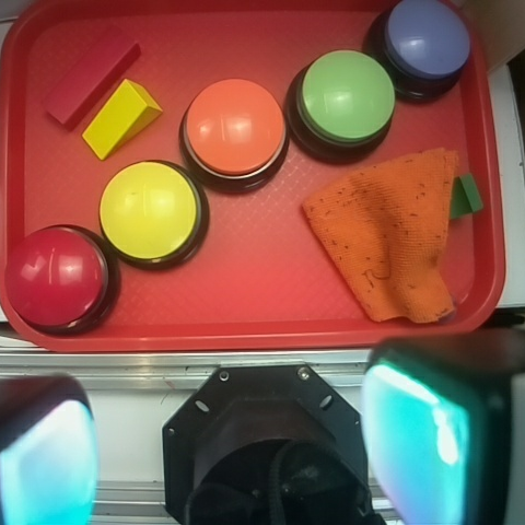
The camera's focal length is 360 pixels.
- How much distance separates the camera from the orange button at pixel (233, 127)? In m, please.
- 0.261 m
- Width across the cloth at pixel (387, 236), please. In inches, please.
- 3.7 in
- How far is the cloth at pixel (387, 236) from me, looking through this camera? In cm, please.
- 26.0 cm
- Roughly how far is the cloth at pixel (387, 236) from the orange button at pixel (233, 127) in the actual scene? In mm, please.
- 138 mm
